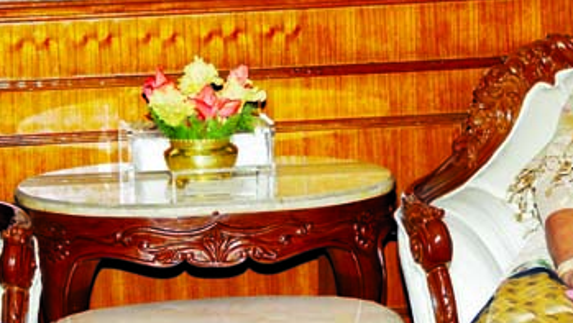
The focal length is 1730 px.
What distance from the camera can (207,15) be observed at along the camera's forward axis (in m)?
4.08

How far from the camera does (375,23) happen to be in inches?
163

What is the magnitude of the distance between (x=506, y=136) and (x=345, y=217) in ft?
1.47

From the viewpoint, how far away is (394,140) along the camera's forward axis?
4.18 m

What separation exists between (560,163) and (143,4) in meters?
1.11

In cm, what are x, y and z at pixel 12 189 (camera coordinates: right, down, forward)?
(-65, 7, 408)

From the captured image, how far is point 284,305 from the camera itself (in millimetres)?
3508

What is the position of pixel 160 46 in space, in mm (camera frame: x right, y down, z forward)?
(-297, -269, 4078)

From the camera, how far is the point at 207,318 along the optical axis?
11.2ft

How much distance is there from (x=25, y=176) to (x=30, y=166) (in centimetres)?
3

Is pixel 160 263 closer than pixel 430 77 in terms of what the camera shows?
Yes

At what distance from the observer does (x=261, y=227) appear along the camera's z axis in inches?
138

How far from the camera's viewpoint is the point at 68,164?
4080 millimetres

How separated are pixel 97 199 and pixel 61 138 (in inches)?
21.8

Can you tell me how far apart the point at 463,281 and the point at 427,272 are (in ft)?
0.31

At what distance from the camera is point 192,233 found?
11.5ft

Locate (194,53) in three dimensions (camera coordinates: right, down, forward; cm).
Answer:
(-22, -25, 409)

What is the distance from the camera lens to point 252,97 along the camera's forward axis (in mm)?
3785

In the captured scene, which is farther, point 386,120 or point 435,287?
point 386,120

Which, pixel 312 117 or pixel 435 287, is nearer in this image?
pixel 435 287

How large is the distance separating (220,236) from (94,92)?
2.36 feet
